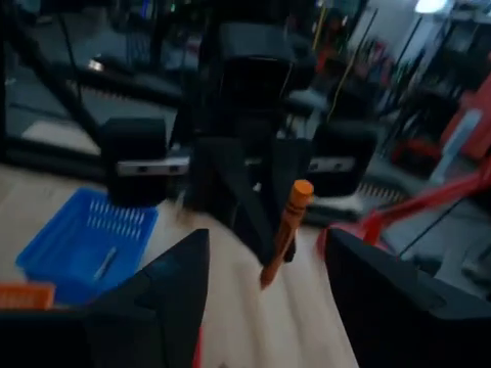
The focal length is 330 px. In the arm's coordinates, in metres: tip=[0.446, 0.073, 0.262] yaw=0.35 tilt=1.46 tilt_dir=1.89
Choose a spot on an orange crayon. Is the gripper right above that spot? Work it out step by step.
Orange crayon: pixel (304, 188)
Going straight down, the gripper lands: below the image
Error right in the image ≈ 0.017 m
Error up in the image ≈ 0.037 m
Image right, in the arm's axes = (cos(yaw), sin(yaw)) = (cos(0.35), sin(0.35)) = (0.939, 0.343)
Image up, in the arm's axes = (-sin(yaw), cos(yaw)) = (-0.343, 0.939)
Move = error right × image right + error up × image up = 0.017 × (0.939, 0.343) + 0.037 × (-0.343, 0.939) = (0.003, 0.041) m
Goal = tip + move = (0.446, 0.073) + (0.003, 0.041) = (0.449, 0.114) m
Length of the move = √(0.003² + 0.041²) = 0.041 m
Lined up (within 0.02 m)? 0.041 ≥ 0.02, so no
